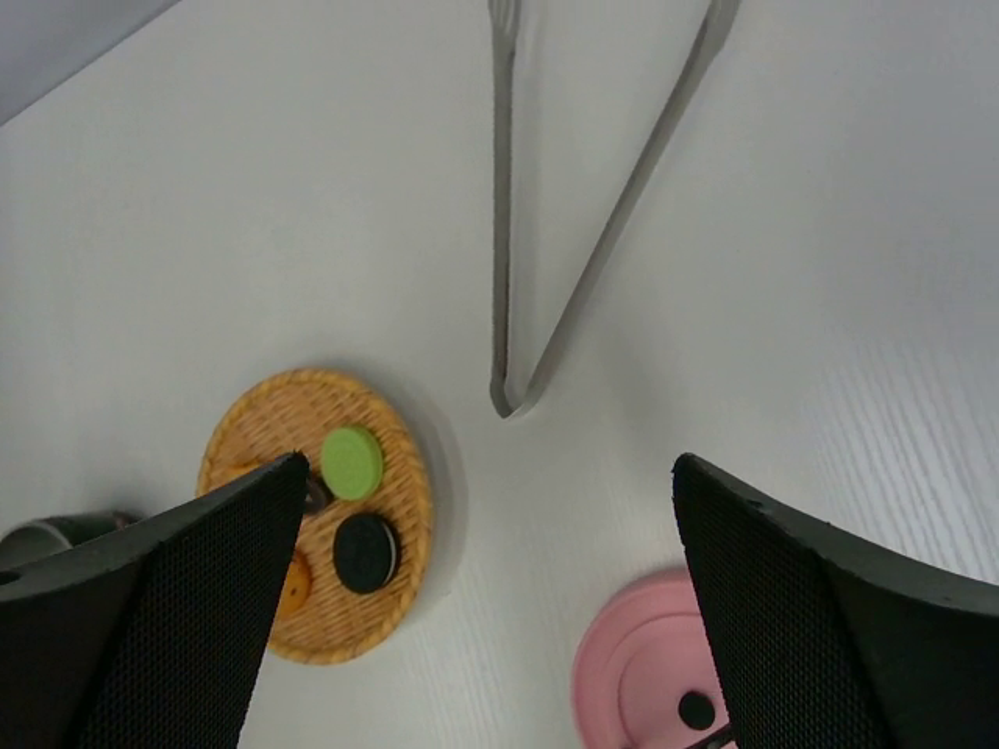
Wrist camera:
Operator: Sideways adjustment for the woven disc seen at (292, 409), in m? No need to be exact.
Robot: left: 0.13 m
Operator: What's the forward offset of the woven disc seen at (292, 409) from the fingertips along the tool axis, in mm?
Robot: 154 mm
